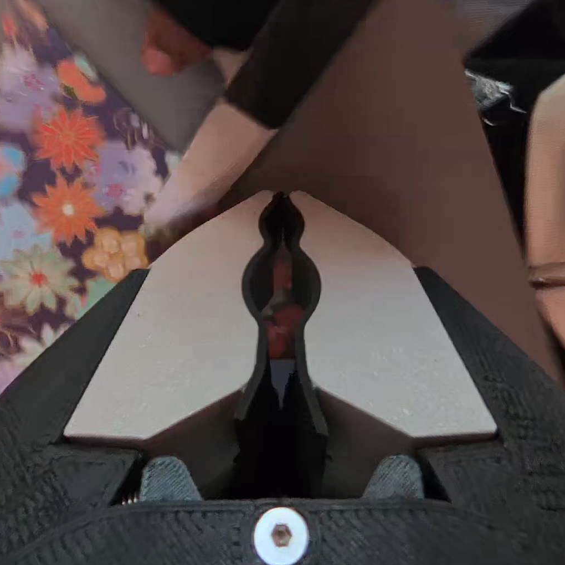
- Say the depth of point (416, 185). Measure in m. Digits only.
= 0.188
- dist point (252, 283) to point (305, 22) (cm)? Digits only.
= 5.6
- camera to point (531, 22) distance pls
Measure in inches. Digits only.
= 16.1
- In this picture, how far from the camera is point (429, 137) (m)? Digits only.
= 0.191
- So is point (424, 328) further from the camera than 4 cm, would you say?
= Yes.
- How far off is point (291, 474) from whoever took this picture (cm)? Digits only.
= 15.6
